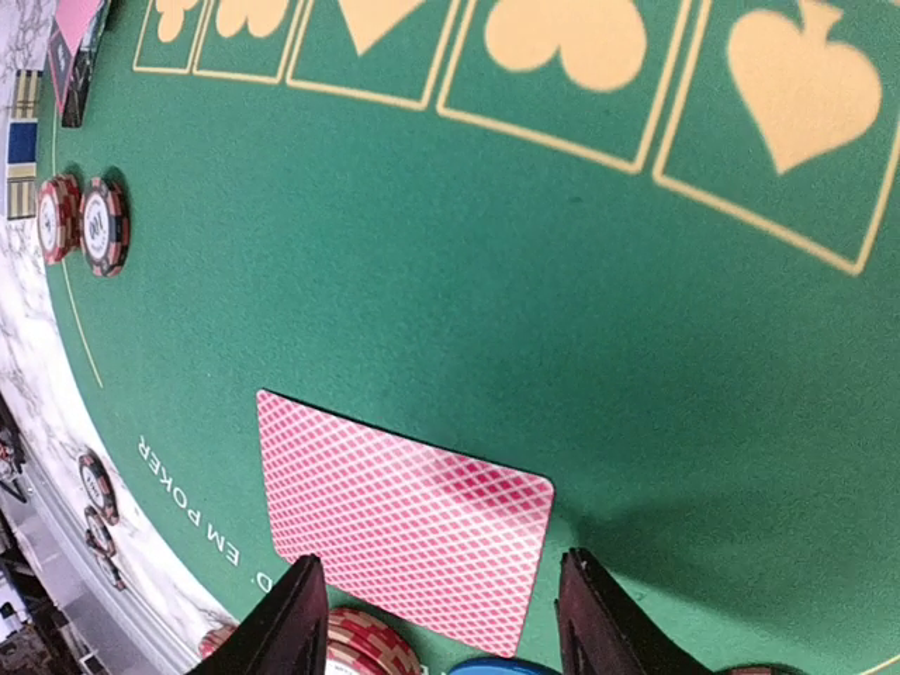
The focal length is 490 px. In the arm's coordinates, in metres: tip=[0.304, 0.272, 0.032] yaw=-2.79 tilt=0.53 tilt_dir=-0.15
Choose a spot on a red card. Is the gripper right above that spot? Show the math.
Red card: at (429, 533)
Where the gripper would land: (478, 534)
Offset right in the picture ≈ -0.014 m
Offset up in the picture ≈ -0.003 m
Picture right, in the arm's axes = (cos(yaw), sin(yaw)) = (cos(-2.79), sin(-2.79)) = (-0.939, -0.344)
Picture up, in the arm's axes = (-sin(yaw), cos(yaw)) = (0.344, -0.939)
Move = offset right × picture right + offset up × picture up = -0.014 × (-0.939, -0.344) + (-0.003) × (0.344, -0.939) = (0.012, 0.008) m
Goal = tip + move = (0.304, 0.272) + (0.012, 0.008) = (0.316, 0.280) m
Length of the move = √(0.012² + 0.008²) = 0.014 m
Lined up (within 0.02 m)? 0.014 < 0.02, so yes
